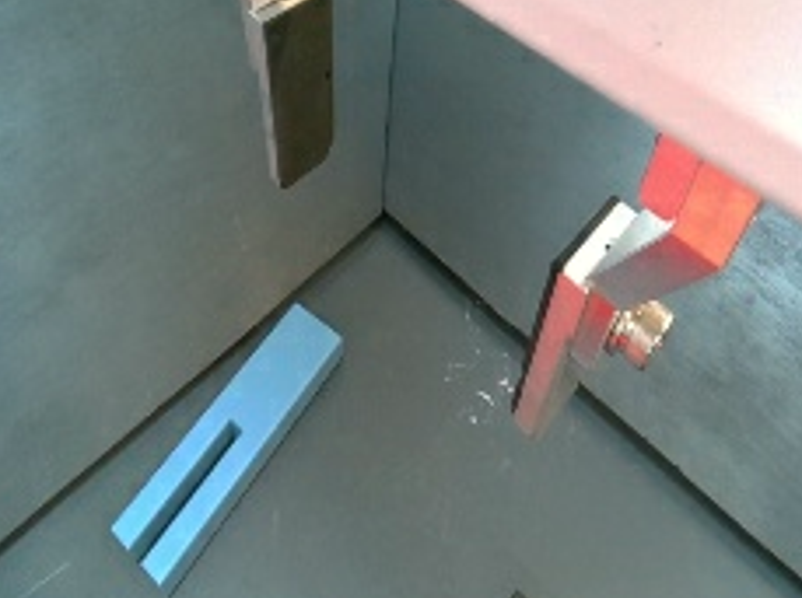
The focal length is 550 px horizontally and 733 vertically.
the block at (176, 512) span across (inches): 1.7
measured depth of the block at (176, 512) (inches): 12.1
